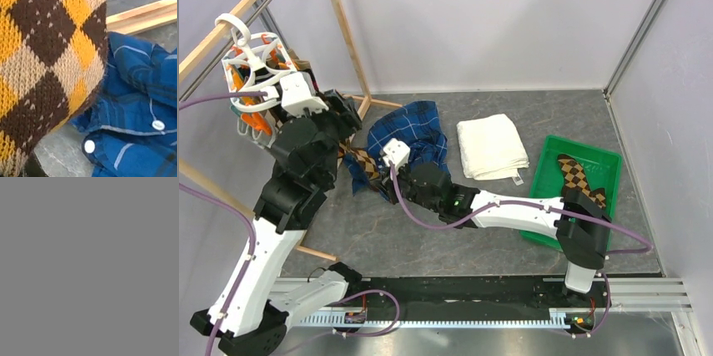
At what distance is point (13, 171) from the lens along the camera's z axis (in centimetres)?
10.0

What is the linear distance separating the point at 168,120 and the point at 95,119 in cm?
8.1

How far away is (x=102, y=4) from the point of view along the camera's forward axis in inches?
5.02

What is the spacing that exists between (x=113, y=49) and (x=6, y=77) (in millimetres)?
331

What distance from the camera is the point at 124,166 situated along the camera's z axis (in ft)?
1.11

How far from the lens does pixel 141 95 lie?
1.280 ft

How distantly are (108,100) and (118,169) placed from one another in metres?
0.07

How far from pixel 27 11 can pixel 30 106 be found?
27 mm

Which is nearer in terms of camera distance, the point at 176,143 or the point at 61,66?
the point at 61,66

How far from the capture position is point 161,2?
485mm

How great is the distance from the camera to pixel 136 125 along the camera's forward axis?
0.37 meters

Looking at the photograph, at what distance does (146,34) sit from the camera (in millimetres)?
506

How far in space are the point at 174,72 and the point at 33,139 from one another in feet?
0.84

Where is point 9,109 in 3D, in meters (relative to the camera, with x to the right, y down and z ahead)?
(-0.022, 0.006, 0.095)

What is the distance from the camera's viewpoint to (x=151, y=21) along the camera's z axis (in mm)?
497

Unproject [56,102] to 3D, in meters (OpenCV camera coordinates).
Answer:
(-0.010, 0.004, 0.108)

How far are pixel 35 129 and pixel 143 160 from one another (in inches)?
9.40

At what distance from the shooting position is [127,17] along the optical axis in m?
0.47

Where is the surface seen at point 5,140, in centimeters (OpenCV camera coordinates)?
(-2.3, 1.5, 9.6)
